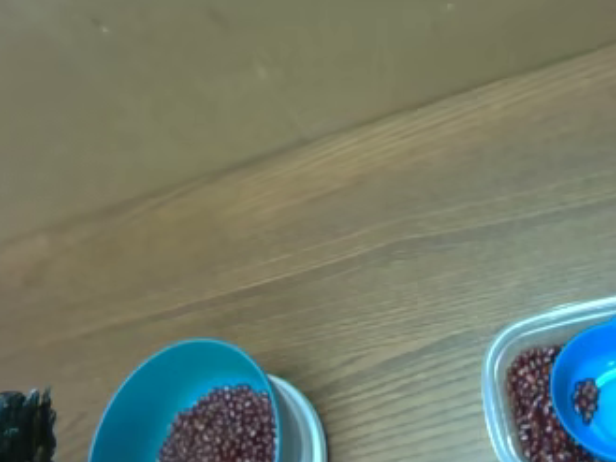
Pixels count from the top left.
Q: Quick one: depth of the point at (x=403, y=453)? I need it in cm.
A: 48.5 centimetres
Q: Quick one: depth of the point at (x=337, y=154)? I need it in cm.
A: 66.2 centimetres
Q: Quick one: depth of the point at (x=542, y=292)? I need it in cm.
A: 49.2 centimetres
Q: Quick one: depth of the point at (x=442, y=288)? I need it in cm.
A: 53.4 centimetres
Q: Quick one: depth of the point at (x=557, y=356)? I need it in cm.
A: 42.2 centimetres
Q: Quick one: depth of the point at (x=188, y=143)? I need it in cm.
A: 68.5 centimetres
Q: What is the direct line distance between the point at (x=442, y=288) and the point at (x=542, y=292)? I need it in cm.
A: 8.5 centimetres
